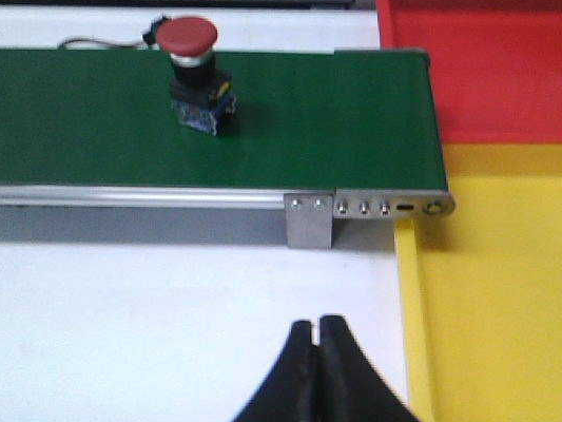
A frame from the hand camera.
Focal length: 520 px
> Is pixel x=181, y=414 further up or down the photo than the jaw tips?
down
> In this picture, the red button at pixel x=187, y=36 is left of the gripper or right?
left
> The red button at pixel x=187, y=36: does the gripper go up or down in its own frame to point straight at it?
up
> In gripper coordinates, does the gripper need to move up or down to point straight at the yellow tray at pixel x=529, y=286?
down
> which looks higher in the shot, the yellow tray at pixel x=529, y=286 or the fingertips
the yellow tray at pixel x=529, y=286
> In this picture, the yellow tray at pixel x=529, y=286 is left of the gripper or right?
right
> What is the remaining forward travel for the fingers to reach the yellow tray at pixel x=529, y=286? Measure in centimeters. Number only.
23.5
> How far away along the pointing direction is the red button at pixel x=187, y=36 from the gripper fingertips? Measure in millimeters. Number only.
251
